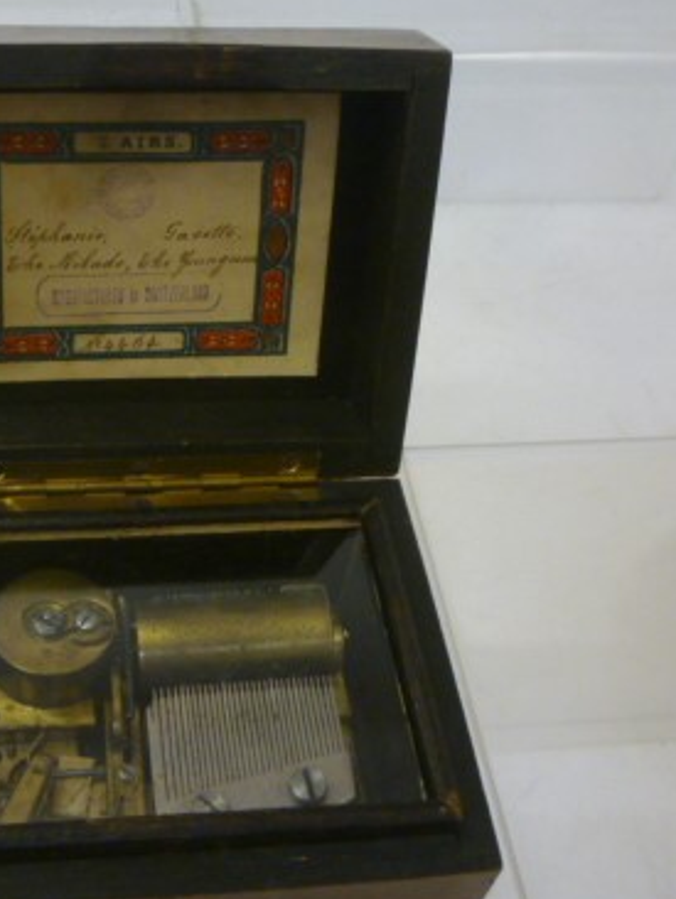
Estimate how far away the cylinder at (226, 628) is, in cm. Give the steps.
Edge pixels: (135, 643), (342, 628)
True span ≈ 4.6 cm
Span in the image = √((342 − 135)² + (643 − 628)²) = 208 px
Focal length ≈ 1320 px
Depth = focal length × true span ÷ span in the image = 1320 × 4.6 ÷ 208 = 29.2 cm
